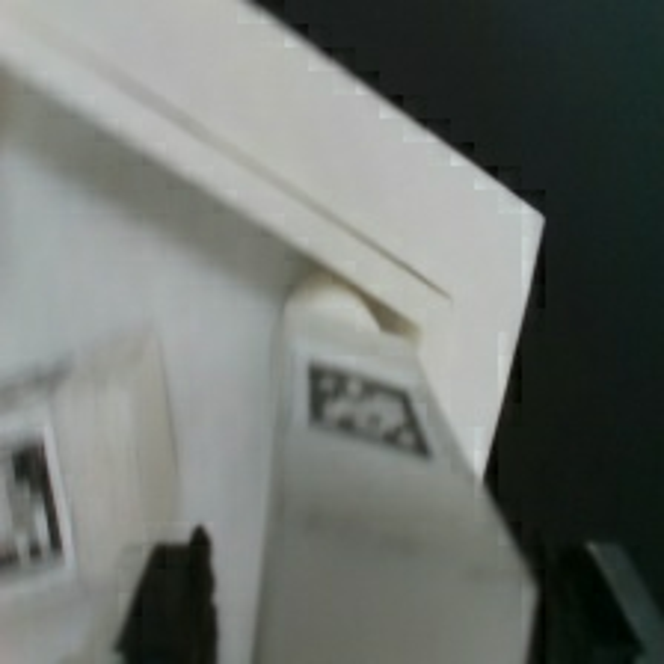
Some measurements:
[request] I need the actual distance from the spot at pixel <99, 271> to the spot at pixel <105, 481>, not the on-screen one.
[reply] 40 millimetres
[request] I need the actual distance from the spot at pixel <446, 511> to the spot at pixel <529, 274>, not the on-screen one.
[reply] 73 millimetres
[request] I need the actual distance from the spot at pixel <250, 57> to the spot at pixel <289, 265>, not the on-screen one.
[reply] 41 millimetres
